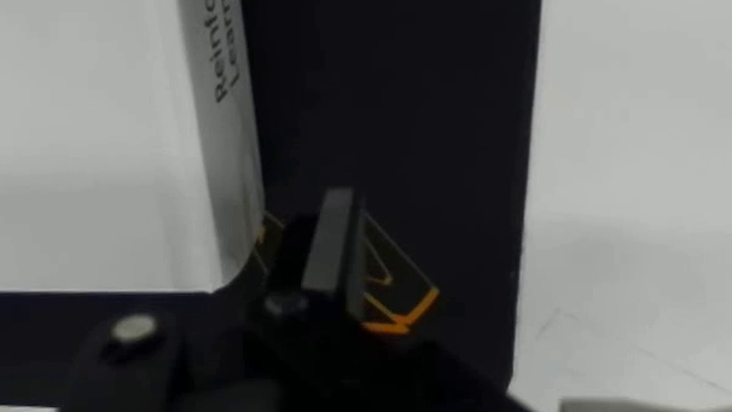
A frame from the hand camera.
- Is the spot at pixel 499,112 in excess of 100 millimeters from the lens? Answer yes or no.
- yes
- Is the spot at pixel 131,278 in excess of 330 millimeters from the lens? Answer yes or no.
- no
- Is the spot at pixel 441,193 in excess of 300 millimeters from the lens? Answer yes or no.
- no
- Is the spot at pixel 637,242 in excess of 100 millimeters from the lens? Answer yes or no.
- yes
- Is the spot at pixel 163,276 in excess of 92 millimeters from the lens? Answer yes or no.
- yes
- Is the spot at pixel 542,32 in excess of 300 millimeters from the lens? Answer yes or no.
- no
